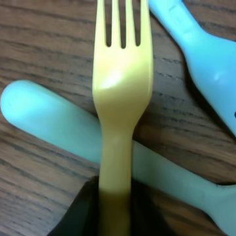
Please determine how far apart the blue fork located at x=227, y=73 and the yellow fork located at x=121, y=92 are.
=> 43 mm
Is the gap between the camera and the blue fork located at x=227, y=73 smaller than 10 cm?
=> yes
